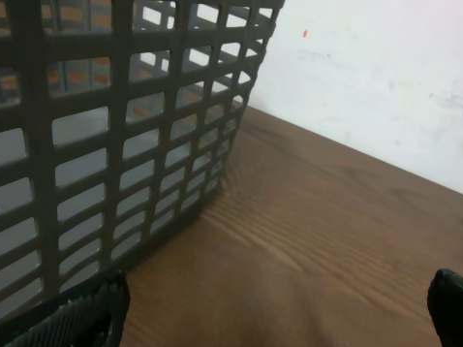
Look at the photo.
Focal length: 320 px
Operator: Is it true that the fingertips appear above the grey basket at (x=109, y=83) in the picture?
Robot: no
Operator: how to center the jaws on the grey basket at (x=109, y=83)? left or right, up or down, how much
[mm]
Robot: left by 73, up by 48
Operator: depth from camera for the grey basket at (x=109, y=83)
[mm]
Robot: 138
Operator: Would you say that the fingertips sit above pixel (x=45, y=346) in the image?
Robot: yes
